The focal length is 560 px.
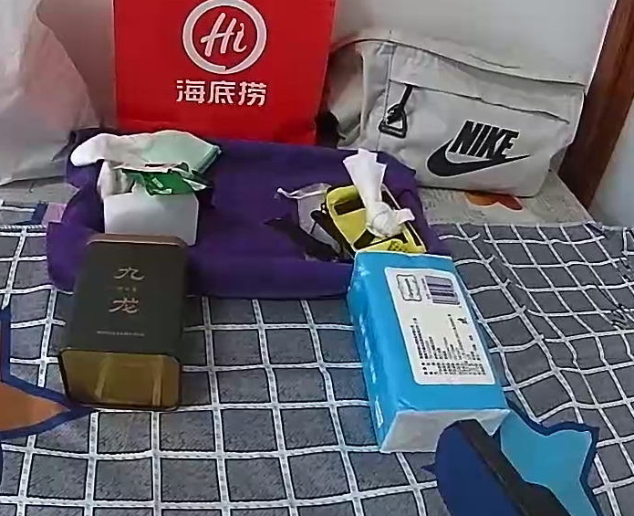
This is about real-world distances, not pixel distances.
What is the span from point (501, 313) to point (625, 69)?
52.5 cm

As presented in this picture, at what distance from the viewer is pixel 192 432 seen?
36.3 centimetres

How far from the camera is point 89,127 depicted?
0.570 metres

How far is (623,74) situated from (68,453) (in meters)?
0.894

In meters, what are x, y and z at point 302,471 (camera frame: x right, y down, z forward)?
(-0.007, 0.144, 0.361)

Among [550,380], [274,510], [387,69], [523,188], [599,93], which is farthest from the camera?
[599,93]

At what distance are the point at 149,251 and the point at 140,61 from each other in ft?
0.816

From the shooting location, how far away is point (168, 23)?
519 mm

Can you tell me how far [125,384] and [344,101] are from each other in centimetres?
43.2

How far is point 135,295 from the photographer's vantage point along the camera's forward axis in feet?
1.206

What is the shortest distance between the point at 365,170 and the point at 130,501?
357 millimetres

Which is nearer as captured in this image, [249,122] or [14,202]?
[14,202]

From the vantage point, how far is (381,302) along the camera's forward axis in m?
0.421

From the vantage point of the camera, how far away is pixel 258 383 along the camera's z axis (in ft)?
1.340

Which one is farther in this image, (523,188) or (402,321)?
(523,188)

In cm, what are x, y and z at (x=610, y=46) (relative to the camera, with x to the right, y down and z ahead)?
(48.1, -33.0, 76.3)

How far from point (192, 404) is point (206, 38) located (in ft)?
1.199

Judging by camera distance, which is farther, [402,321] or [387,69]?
[387,69]

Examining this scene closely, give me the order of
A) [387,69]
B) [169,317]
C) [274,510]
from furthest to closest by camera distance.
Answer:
[387,69] → [169,317] → [274,510]

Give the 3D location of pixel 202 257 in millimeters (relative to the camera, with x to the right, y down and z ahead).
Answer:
(-93, -1, 448)

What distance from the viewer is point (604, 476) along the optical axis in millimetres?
392

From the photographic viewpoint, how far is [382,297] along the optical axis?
424 mm

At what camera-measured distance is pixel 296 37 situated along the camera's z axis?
0.558m
